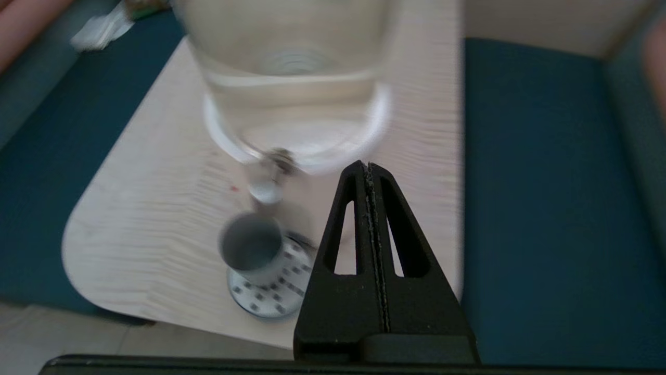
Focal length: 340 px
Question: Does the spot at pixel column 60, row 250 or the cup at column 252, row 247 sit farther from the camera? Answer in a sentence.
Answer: The spot at pixel column 60, row 250 is further away.

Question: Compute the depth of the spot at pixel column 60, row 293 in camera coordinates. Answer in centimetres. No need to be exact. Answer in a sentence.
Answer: That's 77 centimetres.

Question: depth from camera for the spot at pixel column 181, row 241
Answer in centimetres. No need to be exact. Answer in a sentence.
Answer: It's 54 centimetres away.

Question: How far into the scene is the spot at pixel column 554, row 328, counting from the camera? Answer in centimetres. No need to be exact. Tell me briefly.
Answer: Approximately 73 centimetres.

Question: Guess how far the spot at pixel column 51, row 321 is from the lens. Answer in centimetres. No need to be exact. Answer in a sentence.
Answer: I'd estimate 121 centimetres.

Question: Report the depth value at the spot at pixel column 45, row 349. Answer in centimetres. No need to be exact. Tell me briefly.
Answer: Roughly 117 centimetres from the viewpoint.

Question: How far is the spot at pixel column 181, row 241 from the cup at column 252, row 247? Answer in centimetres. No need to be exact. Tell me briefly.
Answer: Best guess: 20 centimetres.

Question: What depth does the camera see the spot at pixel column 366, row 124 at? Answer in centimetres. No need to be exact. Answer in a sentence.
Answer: The spot at pixel column 366, row 124 sits about 36 centimetres away.

